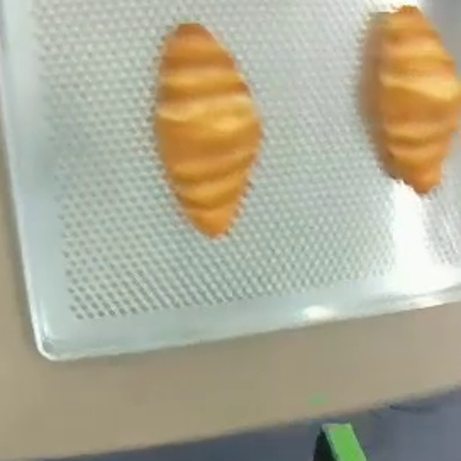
distant one of the croissant at (x=207, y=124), the perforated silver metal baking tray at (x=333, y=241): the perforated silver metal baking tray
the croissant at (x=207, y=124) tip-to-tip length: 0.14 m
width of the croissant at (x=207, y=124): 0.07 m
